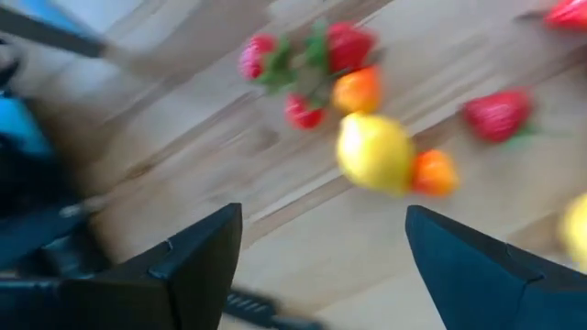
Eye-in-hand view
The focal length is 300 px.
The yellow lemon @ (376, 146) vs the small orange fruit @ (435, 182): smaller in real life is the small orange fruit.
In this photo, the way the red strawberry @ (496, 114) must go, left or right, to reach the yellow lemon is left.
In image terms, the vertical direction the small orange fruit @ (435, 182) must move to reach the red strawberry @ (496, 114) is up.
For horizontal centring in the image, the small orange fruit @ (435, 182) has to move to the left.
